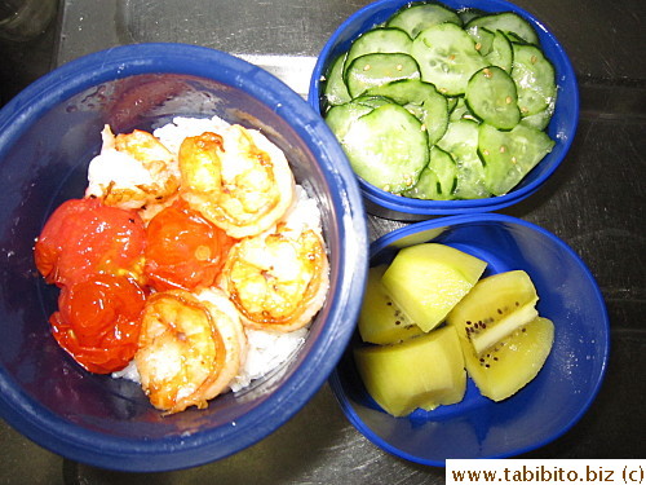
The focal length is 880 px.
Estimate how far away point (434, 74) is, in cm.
41.5
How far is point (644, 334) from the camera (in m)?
0.459
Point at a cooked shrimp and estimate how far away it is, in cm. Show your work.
Location: (187, 349)
Opposite edges: (169, 413), (212, 290)
Span in the image = √((212 − 169)² + (413 − 290)²) = 130 px
True span ≈ 4.9 cm
Depth = focal length × true span ÷ span in the image = 880 × 4.9 ÷ 130 = 33.2 cm
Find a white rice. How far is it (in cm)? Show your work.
Location: (257, 339)
Opposite edges: (195, 119), (268, 373)
Span in the image = √((268 − 195)² + (373 − 119)²) = 264 px
True span ≈ 10.6 cm
Depth = focal length × true span ÷ span in the image = 880 × 10.6 ÷ 264 = 35.3 cm
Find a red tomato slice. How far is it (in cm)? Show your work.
Location: (89, 242)
Opposite edges: (35, 251), (145, 232)
Span in the image = √((145 − 35)² + (251 − 232)²) = 112 px
True span ≈ 4.4 cm
Depth = focal length × true span ÷ span in the image = 880 × 4.4 ÷ 112 = 34.6 cm
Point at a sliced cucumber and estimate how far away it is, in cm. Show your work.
Location: (388, 148)
Opposite edges: (364, 115), (412, 185)
Span in the image = √((412 − 364)² + (185 − 115)²) = 85 px
True span ≈ 3.8 cm
Depth = focal length × true span ÷ span in the image = 880 × 3.8 ÷ 85 = 39.3 cm
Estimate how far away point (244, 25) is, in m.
0.463
